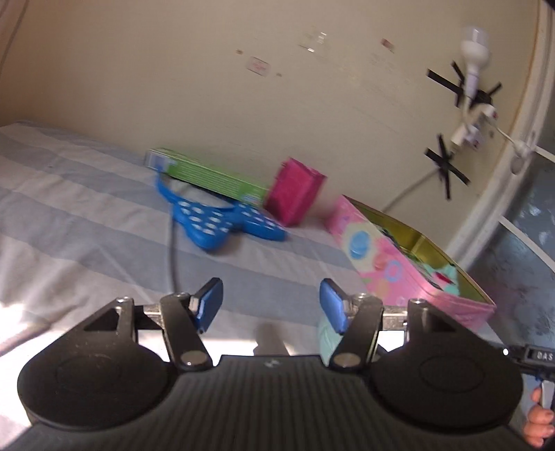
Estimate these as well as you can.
1. What's the depth to the spot at (205, 170)?
[A] 36.1 centimetres
[B] 16.7 centimetres
[A] 36.1 centimetres
2. What's the depth to the spot at (306, 139)?
[A] 44.6 centimetres
[B] 16.9 centimetres
[C] 27.4 centimetres
[D] 10.4 centimetres
[A] 44.6 centimetres
3. What's the depth to the spot at (332, 17)?
[A] 63.9 centimetres
[B] 123.6 centimetres
[C] 33.0 centimetres
[C] 33.0 centimetres
4. What's the depth to the spot at (224, 326)?
[A] 18.3 centimetres
[B] 36.8 centimetres
[A] 18.3 centimetres
5. What's the depth to the spot at (227, 319)?
[A] 19.1 centimetres
[B] 10.5 centimetres
[C] 5.7 centimetres
[A] 19.1 centimetres
6. What's the depth to the spot at (275, 61)?
[A] 21.7 centimetres
[B] 36.3 centimetres
[C] 12.9 centimetres
[D] 60.9 centimetres
[B] 36.3 centimetres
7. From the spot at (224, 326), how far is the spot at (205, 170)?
[A] 44.1 centimetres
[B] 7.4 centimetres
[C] 24.3 centimetres
[D] 13.4 centimetres
[C] 24.3 centimetres
